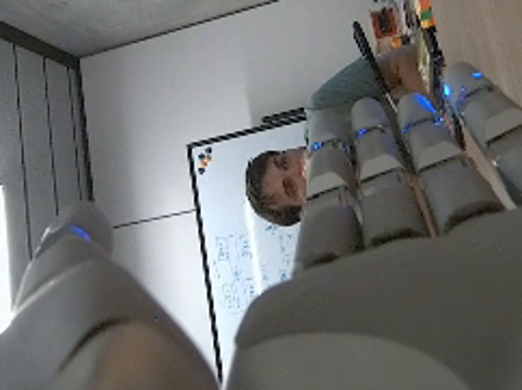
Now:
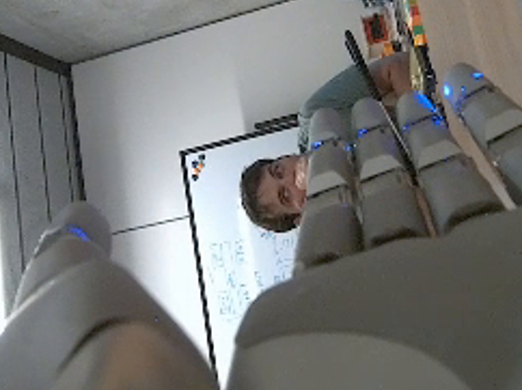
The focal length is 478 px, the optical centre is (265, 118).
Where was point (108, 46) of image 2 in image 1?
[117, 39]
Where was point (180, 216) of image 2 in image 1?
[186, 210]
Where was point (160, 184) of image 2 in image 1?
[167, 177]
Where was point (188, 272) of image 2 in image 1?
[194, 265]
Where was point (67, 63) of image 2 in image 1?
[76, 56]
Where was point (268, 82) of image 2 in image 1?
[275, 76]
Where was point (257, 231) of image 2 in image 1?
[263, 224]
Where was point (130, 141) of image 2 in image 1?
[137, 134]
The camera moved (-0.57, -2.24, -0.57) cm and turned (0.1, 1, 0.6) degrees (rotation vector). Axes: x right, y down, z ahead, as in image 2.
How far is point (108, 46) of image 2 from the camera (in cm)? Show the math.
Same point in image 1: (117, 39)
Lens distortion: small, but non-square pixels can throw off triangulation
Estimated depth: about 252.8 cm
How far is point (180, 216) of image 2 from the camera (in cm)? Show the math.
Same point in image 1: (186, 210)
Lens distortion: small, but non-square pixels can throw off triangulation
Estimated depth: about 238.4 cm
